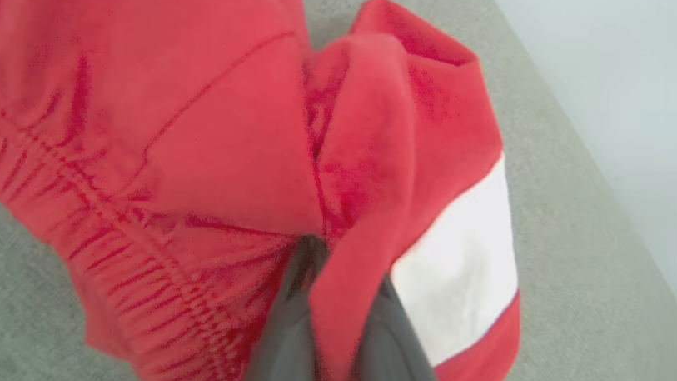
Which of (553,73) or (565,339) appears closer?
(565,339)

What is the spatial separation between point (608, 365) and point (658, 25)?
307 mm

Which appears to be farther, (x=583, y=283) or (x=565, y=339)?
(x=583, y=283)

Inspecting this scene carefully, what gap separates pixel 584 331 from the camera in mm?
265

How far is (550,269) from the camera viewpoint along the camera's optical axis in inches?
10.22

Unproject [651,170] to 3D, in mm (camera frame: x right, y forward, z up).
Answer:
(356, 463, 23)

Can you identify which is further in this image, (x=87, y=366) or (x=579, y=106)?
(x=579, y=106)

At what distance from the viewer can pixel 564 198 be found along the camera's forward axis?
301 mm

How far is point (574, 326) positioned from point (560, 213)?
78 mm

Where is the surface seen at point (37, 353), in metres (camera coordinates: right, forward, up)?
(-0.091, 0.112, -0.049)

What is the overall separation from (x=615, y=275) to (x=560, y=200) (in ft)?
0.283

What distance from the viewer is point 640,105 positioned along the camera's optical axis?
1.397 feet

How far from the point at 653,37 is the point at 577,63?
6.5 cm

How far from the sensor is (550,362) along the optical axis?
0.233 metres

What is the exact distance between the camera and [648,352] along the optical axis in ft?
1.034

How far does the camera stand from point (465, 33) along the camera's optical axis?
28.6 centimetres

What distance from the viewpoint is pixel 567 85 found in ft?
1.466
